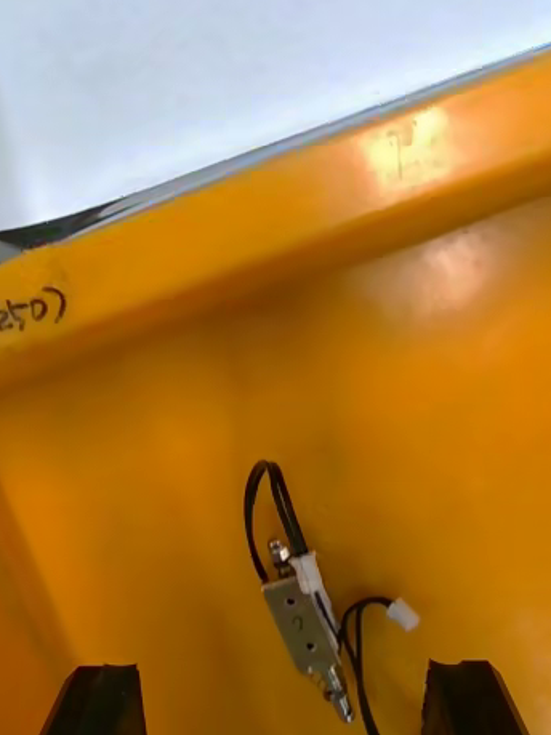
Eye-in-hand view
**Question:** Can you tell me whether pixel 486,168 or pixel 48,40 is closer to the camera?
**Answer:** Pixel 486,168.

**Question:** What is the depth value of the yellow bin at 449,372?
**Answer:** 17.8 centimeters.

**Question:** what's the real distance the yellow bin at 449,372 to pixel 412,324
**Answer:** 1.7 centimeters.

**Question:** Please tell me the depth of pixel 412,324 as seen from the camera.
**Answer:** 17.7 centimeters.

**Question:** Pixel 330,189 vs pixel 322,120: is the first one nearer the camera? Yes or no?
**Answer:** Yes.

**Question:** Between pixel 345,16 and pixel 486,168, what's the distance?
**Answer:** 8.9 centimeters.

